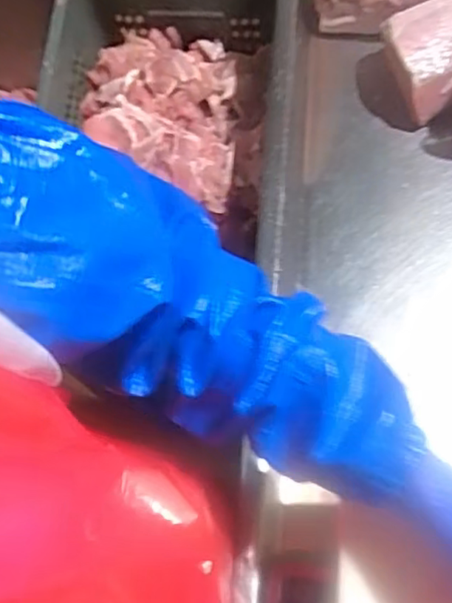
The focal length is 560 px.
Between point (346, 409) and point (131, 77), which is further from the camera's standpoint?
point (131, 77)

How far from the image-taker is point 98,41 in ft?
3.538

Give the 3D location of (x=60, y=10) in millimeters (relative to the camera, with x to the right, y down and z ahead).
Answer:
(-241, -425, 1048)

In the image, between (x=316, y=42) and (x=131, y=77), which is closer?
(x=316, y=42)

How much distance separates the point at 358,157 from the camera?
68.3cm

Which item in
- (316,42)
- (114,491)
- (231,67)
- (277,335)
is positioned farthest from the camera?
(231,67)

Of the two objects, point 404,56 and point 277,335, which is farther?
point 404,56

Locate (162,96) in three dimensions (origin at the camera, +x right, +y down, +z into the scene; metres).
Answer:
(-0.082, -0.279, 0.927)

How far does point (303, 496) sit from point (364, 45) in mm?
564

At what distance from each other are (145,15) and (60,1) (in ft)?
0.407

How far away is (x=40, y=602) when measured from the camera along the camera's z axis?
20.9 cm

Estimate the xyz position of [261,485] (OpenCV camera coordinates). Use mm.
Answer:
(33, 177, 515)

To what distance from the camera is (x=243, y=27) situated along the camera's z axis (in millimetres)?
987

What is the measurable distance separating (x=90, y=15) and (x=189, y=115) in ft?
0.818

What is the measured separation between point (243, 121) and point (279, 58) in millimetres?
177

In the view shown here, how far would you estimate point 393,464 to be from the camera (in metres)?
0.297

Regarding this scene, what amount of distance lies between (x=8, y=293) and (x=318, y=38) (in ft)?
2.121

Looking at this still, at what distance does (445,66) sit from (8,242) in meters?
0.557

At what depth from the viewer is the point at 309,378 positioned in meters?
0.319

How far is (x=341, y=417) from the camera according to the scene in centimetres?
31.5

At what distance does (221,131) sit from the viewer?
36.00 inches

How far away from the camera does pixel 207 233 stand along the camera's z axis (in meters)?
0.350

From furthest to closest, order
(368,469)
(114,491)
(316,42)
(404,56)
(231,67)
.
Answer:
(231,67) → (316,42) → (404,56) → (368,469) → (114,491)
